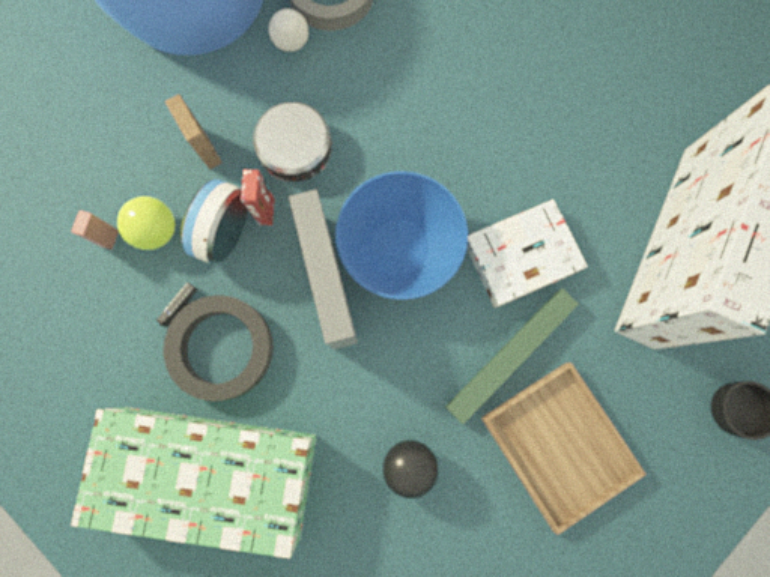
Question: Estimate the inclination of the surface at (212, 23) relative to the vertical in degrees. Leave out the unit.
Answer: 7

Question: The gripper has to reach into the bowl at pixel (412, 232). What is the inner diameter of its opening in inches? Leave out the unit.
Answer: 5.2

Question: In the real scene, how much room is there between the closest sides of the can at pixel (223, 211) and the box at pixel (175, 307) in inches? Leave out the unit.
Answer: 1.2

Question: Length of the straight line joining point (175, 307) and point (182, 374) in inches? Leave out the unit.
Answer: 2.9

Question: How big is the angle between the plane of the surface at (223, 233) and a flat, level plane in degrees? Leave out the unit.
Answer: 90

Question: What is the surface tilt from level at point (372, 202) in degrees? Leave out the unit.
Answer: 59

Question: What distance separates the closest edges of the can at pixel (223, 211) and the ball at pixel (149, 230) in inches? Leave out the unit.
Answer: 1.1

